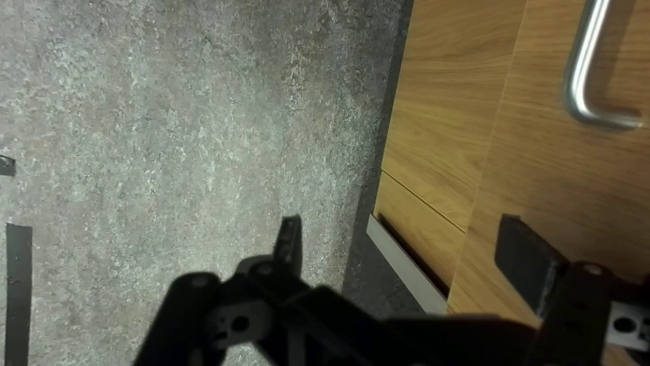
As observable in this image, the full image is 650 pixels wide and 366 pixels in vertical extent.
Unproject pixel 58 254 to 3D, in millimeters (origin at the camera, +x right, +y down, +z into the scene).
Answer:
(-616, 162, 857)

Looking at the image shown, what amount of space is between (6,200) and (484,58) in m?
0.975

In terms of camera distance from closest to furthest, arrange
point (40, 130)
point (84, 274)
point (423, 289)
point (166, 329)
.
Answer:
point (166, 329) < point (423, 289) < point (40, 130) < point (84, 274)

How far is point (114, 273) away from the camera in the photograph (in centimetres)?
89.3

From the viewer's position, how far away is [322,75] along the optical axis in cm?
86.0

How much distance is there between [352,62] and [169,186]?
0.512 metres

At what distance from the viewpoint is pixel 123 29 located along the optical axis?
2.491ft

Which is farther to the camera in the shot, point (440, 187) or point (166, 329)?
point (440, 187)

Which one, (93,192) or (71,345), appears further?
(71,345)

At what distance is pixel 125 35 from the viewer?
763 mm

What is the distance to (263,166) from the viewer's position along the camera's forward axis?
2.922 feet

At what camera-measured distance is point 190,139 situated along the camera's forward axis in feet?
2.761

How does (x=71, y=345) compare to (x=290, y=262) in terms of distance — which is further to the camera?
(x=71, y=345)

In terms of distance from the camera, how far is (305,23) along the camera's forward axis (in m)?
0.822

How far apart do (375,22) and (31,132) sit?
77.6 centimetres

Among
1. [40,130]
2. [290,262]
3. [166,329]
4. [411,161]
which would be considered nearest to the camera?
[166,329]

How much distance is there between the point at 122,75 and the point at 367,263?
0.731m

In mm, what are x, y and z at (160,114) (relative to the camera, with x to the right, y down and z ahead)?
(-365, -152, 816)

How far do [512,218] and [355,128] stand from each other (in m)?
0.771

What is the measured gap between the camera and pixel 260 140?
87.2cm

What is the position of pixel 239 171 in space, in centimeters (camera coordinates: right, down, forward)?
(-20.6, -2.9, 88.3)

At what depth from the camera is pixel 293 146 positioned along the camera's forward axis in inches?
35.10

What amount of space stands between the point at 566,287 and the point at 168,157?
86.0 cm
